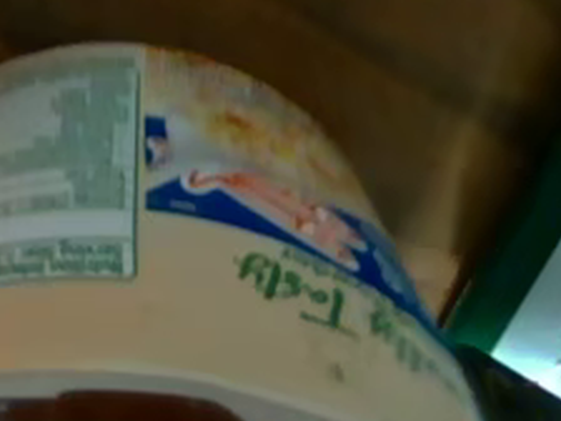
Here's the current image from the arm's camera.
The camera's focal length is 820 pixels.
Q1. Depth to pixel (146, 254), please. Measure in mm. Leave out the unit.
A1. 61

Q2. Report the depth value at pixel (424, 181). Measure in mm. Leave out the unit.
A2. 110

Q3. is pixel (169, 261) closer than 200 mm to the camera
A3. yes

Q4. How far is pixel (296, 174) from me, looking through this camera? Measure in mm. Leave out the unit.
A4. 81

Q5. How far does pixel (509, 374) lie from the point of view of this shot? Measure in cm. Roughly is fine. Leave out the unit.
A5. 10

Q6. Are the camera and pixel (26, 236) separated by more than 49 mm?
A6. yes

